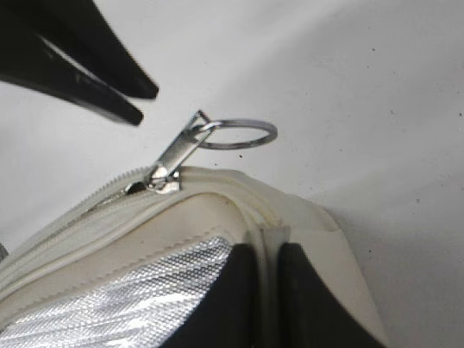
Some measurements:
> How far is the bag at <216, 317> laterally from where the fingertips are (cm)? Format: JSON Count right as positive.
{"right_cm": -1.1}
